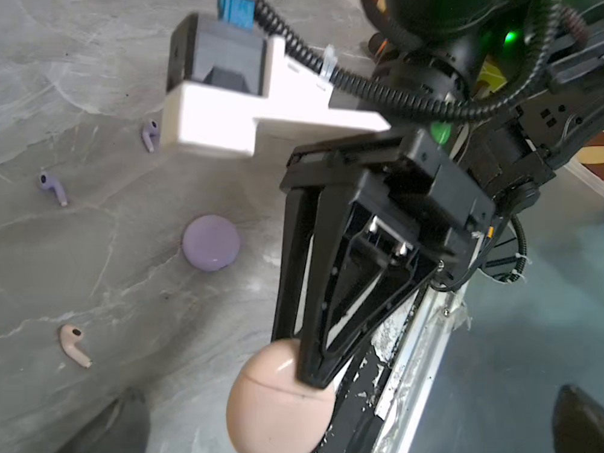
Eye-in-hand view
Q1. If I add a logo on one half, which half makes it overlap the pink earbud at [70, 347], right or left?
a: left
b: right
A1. a: left

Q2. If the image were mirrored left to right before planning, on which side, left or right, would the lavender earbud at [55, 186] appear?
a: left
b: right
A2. b: right

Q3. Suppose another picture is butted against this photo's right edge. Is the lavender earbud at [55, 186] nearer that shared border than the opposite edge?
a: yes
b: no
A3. b: no

